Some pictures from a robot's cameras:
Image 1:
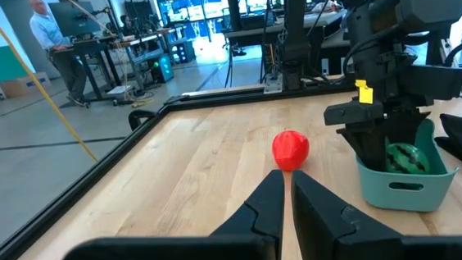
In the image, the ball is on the right.
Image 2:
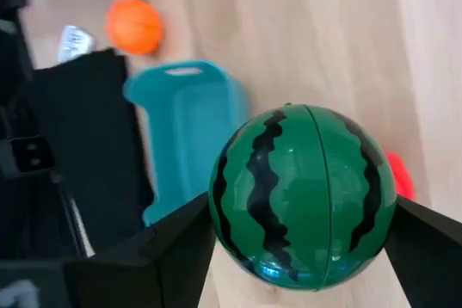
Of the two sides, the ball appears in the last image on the right.
